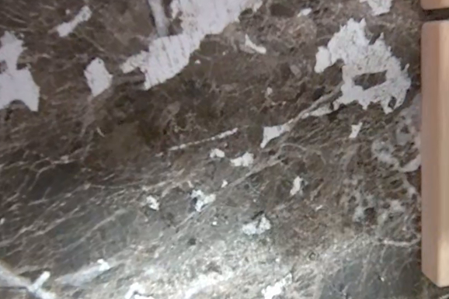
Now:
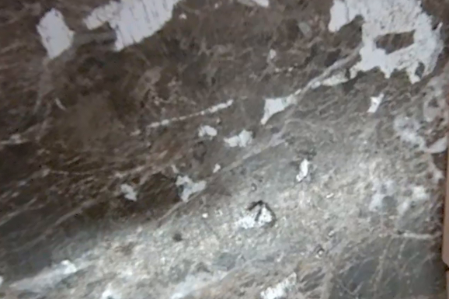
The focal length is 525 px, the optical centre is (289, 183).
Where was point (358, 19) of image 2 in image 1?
[339, 62]
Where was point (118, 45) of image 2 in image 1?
[146, 85]
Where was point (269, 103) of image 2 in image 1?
[267, 130]
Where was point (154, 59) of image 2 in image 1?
[174, 96]
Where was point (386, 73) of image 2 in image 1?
[363, 105]
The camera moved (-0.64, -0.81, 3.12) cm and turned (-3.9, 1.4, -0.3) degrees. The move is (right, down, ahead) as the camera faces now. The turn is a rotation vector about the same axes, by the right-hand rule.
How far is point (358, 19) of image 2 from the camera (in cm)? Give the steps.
Match in image 1: (339, 62)
Lens distortion: small, but non-square pixels can throw off triangulation
Depth by eye ≈ 14.5 cm
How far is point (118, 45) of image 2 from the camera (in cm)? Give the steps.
Match in image 1: (146, 85)
Lens distortion: small, but non-square pixels can throw off triangulation
Depth by eye ≈ 13.0 cm
